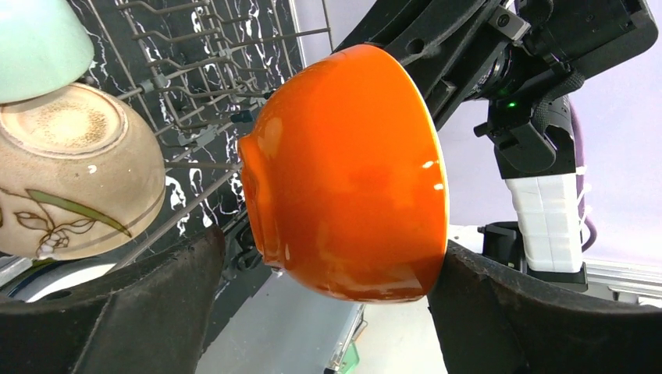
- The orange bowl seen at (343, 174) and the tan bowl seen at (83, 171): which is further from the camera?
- The tan bowl.
